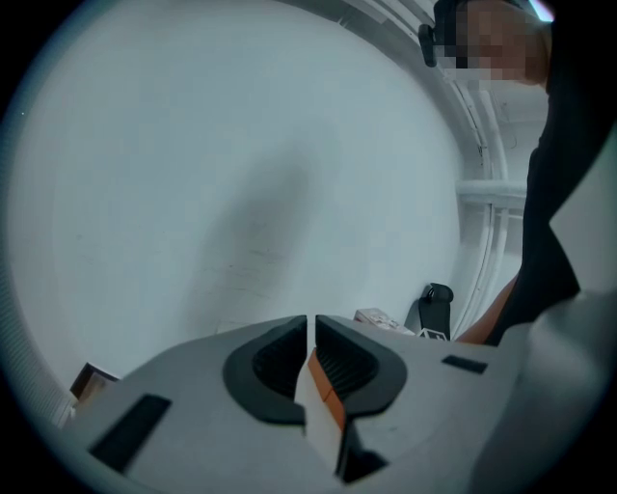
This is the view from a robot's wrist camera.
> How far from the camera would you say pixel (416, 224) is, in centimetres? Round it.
79 centimetres.
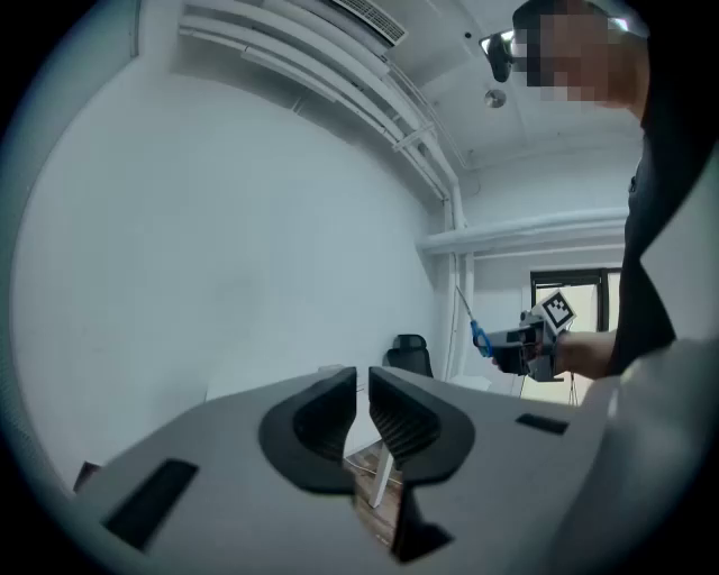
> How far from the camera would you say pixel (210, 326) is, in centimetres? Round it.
64 centimetres.
